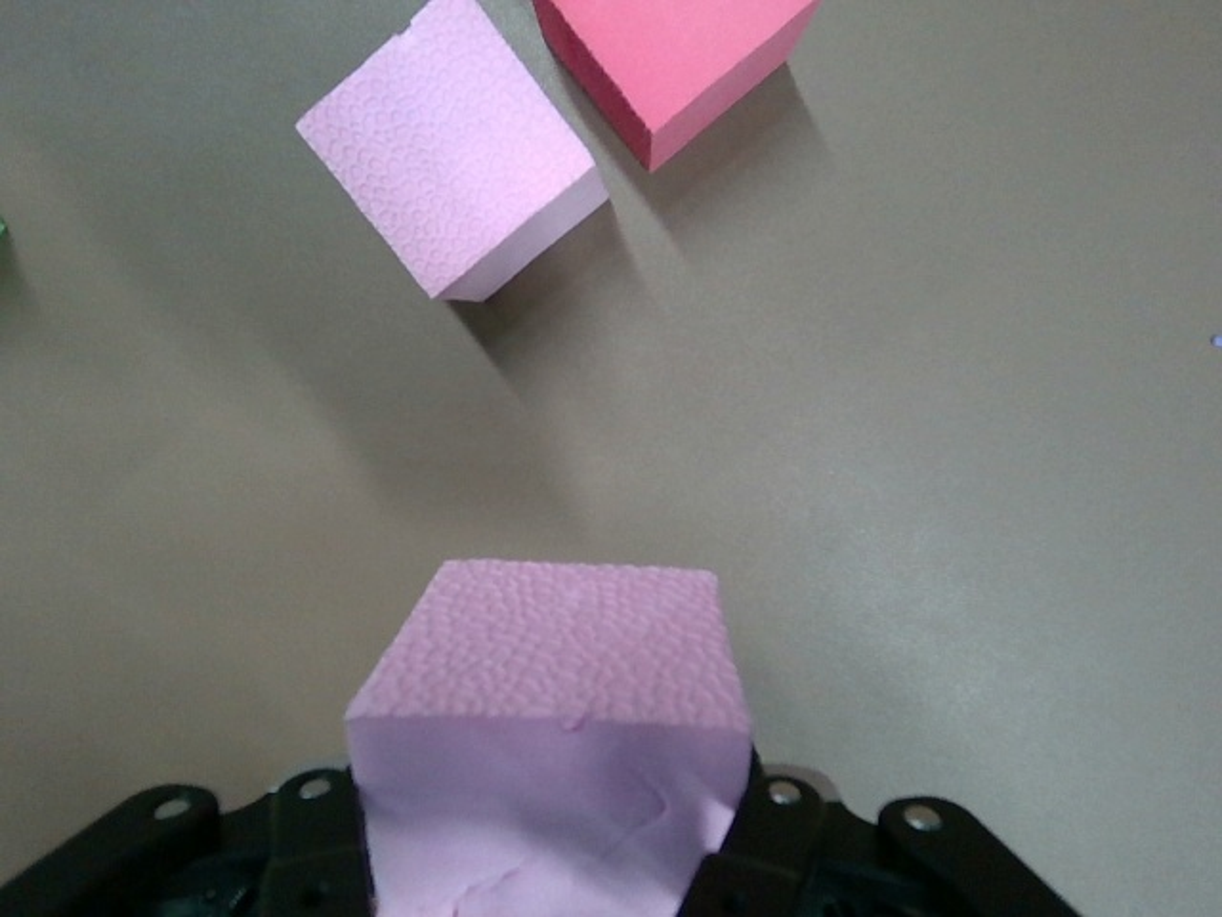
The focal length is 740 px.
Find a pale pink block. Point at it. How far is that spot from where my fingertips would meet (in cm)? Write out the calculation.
Where the fingertips would meet: pixel (570, 746), depth ≈ 16.4 cm
Pale pink block: pixel (443, 138), depth ≈ 20.0 cm
Ahead = object depth − fingertip depth = 20.0 − 16.4 = 3.6 cm
Right of the fingertips ≈ -3.7 cm
Down from the fingertips ≈ -15.1 cm
Straight-line distance = √(ahead² + right² + down²) = √(3.6² + (-3.7)² + (-15.1)²) = 16.0 cm
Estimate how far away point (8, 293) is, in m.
0.276
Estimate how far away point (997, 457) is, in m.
0.275
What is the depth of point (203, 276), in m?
0.272
